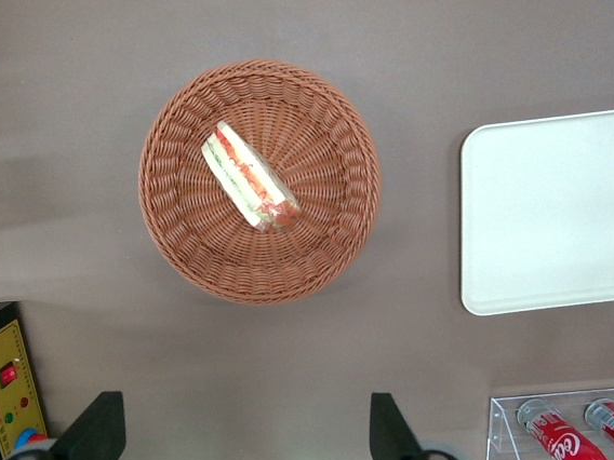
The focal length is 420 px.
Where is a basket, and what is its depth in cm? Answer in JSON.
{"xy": [292, 116], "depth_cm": 52.6}
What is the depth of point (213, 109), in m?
0.52
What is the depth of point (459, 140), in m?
0.55
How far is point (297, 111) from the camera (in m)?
0.53
